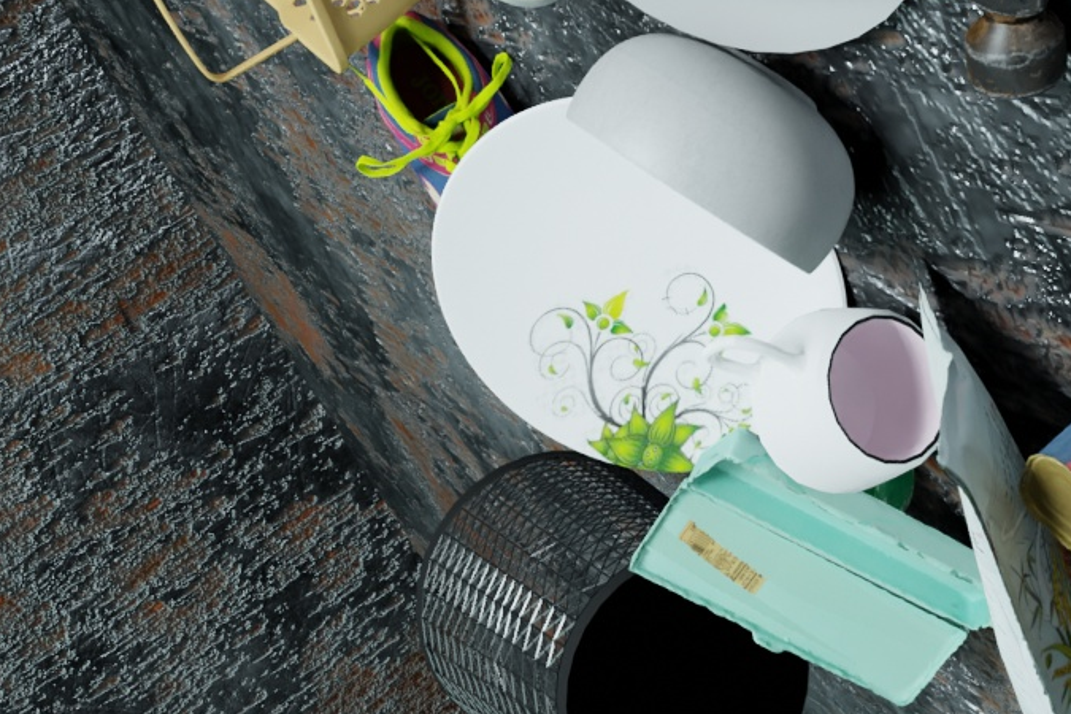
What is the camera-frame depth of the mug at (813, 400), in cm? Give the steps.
Edges: (711, 361), (933, 361)
Actual span across the line of sight ~ 10.7 cm
Span in pixels = 933 - 711 = 222 px
Focal length ~ 1460 px
Distance = focal length * actual span / span in pixels = 1460 * 10.7 / 222 = 70.4 cm
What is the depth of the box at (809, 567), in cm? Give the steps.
Edges: (671, 496), (960, 645)
Actual span across the line of sight ~ 17.8 cm
Span in pixels = sqrt((960 - 671)**2 + (645 - 496)**2) = 325 px
Distance = focal length * actual span / span in pixels = 1460 * 17.8 / 325 = 80.0 cm
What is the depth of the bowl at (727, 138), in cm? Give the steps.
Edges: (600, 57), (851, 213)
Actual span across the line of sight ~ 13.0 cm
Span in pixels = sqrt((851 - 600)**2 + (213 - 57)**2) = 296 px
Distance = focal length * actual span / span in pixels = 1460 * 13.0 / 296 = 64.1 cm
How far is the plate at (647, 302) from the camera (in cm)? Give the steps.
Edges: (433, 218), (749, 406)
Actual span across the line of sight ~ 19.7 cm
Span in pixels = sqrt((749 - 433)**2 + (406 - 218)**2) = 368 px
Distance = focal length * actual span / span in pixels = 1460 * 19.7 / 368 = 78.2 cm
